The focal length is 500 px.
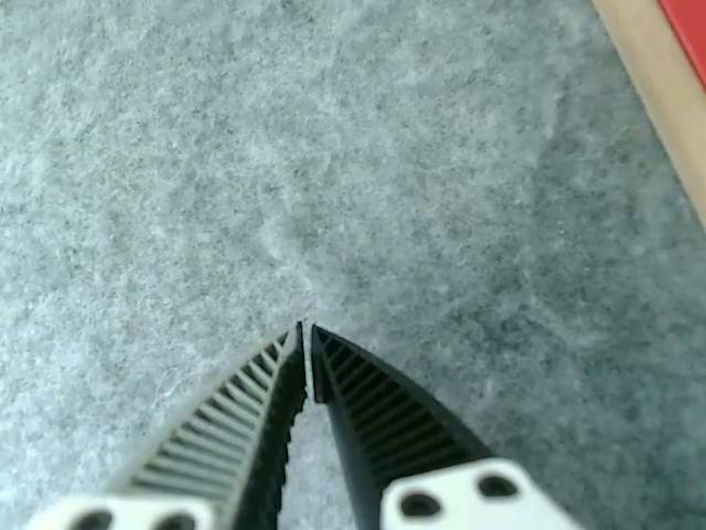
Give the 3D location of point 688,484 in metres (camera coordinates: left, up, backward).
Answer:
(-0.081, -0.052, -0.118)

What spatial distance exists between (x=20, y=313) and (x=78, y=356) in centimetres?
3.5

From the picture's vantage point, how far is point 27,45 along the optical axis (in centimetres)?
21.6

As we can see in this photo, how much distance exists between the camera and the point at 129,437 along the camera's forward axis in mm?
170

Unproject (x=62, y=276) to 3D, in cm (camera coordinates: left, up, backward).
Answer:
(11.0, -0.4, -19.0)

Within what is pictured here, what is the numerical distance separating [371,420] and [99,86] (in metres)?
0.177

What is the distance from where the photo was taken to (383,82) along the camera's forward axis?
0.158 m

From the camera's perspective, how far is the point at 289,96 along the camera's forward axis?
168 mm

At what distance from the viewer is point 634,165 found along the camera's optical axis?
0.431ft

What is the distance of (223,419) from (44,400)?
5.12 inches

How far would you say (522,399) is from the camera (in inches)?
5.20

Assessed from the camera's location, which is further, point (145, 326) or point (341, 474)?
point (145, 326)

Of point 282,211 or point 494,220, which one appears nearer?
point 494,220

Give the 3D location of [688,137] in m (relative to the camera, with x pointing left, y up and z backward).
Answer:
(-0.083, 0.032, -0.123)

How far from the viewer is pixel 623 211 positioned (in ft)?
0.429

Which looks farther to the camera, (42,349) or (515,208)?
(42,349)

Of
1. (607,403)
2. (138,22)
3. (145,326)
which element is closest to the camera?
(607,403)

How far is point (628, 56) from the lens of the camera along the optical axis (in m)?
0.132

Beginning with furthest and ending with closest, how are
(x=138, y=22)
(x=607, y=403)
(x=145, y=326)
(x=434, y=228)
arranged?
(x=138, y=22)
(x=145, y=326)
(x=434, y=228)
(x=607, y=403)

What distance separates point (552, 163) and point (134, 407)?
154mm

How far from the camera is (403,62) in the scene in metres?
0.156

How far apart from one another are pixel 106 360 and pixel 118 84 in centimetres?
10.5
